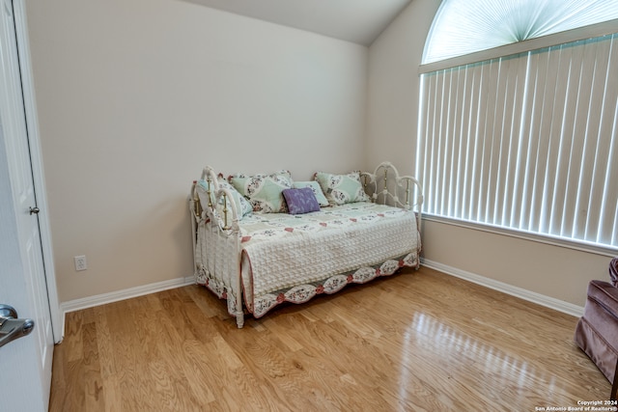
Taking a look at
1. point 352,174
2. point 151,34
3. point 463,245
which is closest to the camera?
point 151,34

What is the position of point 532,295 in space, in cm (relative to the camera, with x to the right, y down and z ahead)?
(177, 71, 262)

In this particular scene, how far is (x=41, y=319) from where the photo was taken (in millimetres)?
1515

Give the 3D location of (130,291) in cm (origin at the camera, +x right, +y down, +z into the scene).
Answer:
(-143, 69, 265)

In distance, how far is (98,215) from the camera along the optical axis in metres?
2.47

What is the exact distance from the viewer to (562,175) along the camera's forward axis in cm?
244

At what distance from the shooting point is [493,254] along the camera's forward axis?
2.86 m

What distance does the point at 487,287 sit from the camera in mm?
2869

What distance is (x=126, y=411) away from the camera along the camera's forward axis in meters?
1.50

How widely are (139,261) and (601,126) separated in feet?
11.6

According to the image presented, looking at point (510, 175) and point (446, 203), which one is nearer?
point (510, 175)

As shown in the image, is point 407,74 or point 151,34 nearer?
point 151,34

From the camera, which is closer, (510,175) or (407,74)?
(510,175)

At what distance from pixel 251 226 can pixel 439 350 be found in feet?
4.91

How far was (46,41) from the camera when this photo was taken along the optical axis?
7.19 ft

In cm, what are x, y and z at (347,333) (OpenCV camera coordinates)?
(25, 83, 214)

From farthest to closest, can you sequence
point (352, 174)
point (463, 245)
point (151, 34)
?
point (352, 174), point (463, 245), point (151, 34)

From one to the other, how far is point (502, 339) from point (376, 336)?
791 millimetres

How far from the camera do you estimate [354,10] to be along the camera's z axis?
10.5 ft

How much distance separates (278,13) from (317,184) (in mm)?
1608

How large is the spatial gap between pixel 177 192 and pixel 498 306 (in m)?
2.71

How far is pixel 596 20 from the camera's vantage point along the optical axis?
7.22 ft

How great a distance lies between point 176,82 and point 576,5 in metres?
2.97
